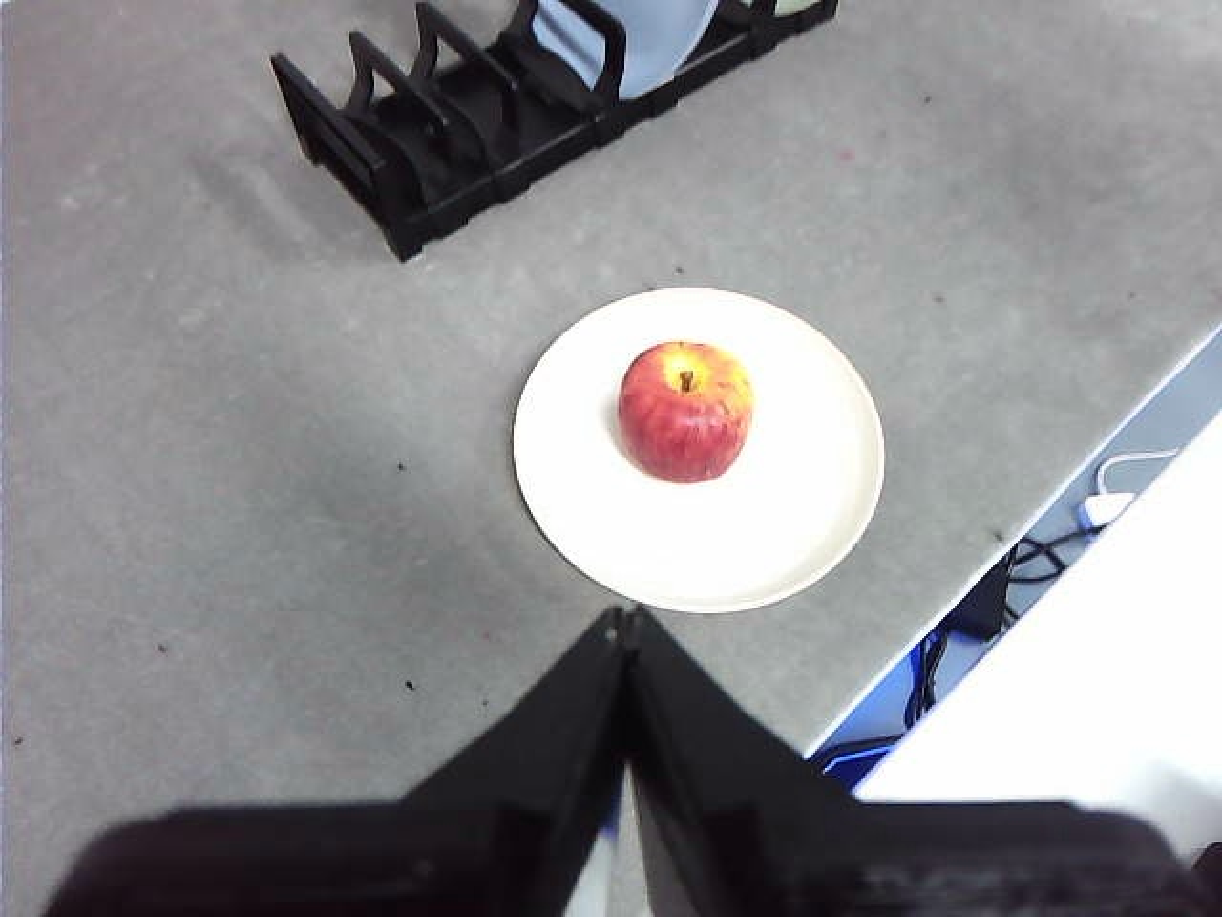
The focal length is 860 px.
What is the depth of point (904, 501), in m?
0.48
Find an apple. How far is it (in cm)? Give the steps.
Pixel: (684, 392)
Endpoints: (686, 342), (686, 482)
Apparent span = 482 - 342 = 140 px
Real span ≈ 7.5 cm
Depth = focal length × real span / apparent span = 860 × 7.5 / 140 = 46.1 cm
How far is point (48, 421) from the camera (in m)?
0.49
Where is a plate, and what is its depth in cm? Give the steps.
Pixel: (739, 539)
Endpoints: (514, 450), (883, 450)
Apparent span = 883 - 514 = 369 px
Real span ≈ 20.5 cm
Depth = focal length × real span / apparent span = 860 × 20.5 / 369 = 47.8 cm
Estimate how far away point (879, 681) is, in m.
0.44
